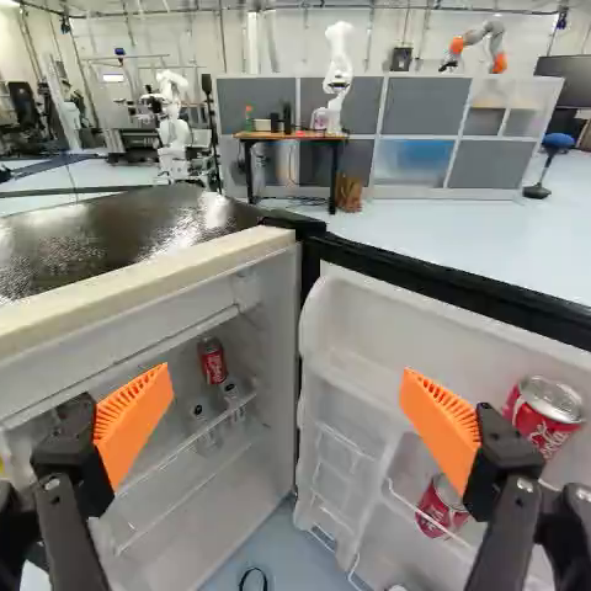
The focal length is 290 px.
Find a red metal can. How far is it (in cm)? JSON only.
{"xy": [211, 351], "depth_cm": 63.7}
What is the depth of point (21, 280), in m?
0.293
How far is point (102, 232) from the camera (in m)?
0.398
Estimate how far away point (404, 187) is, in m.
3.397
